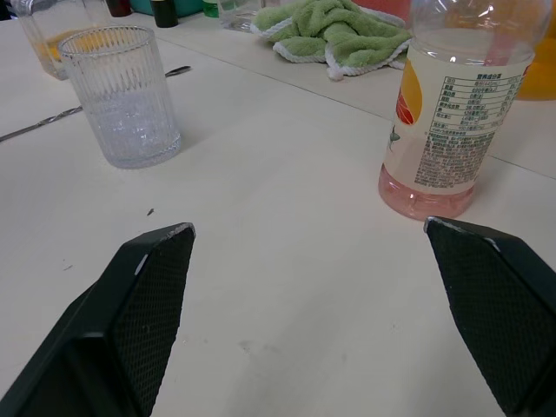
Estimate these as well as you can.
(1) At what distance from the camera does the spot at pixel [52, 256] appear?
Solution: The spot at pixel [52, 256] is at a depth of 213mm.
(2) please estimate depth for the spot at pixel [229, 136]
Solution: Relative to the camera, the spot at pixel [229, 136] sits at a depth of 314mm.
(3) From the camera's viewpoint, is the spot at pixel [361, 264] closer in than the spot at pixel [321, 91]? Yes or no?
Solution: Yes.
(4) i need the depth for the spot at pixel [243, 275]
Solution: Relative to the camera, the spot at pixel [243, 275] sits at a depth of 199mm.
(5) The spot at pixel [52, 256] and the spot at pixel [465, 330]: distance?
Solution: The spot at pixel [52, 256] and the spot at pixel [465, 330] sit about 229mm from each other.
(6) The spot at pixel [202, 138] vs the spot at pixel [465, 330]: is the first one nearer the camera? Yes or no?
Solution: No.
